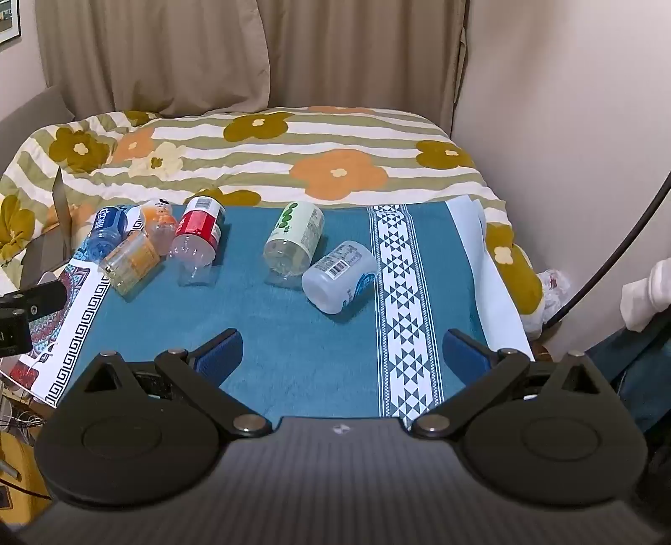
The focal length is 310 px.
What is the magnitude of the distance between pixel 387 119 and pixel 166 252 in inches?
41.84

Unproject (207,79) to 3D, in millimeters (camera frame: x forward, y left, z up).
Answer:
(1189, 620, 831)

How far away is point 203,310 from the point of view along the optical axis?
0.358m

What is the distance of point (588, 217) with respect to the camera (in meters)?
0.601

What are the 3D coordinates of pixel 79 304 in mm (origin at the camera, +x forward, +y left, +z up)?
(339, 387, -71)

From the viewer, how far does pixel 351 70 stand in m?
1.271

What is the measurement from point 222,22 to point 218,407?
147.3 centimetres

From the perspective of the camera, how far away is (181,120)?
45.50 inches

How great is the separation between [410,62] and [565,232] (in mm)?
1051

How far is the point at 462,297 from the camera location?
15.00 inches

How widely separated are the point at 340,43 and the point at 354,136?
21.58 inches

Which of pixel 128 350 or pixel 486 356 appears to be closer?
pixel 486 356

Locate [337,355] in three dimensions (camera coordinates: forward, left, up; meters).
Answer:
(0.326, 0.003, -0.106)

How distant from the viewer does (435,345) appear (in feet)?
1.097

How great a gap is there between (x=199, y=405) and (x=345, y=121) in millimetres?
1212

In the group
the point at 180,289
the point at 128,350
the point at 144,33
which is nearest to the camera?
the point at 128,350

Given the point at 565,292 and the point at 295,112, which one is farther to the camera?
the point at 295,112

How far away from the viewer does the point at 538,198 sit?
80.5 cm

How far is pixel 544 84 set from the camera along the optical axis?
681 mm

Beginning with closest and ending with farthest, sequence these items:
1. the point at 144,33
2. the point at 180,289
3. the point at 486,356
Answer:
the point at 486,356 → the point at 180,289 → the point at 144,33

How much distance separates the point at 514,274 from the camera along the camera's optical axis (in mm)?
571

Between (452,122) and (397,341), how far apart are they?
134.7 centimetres
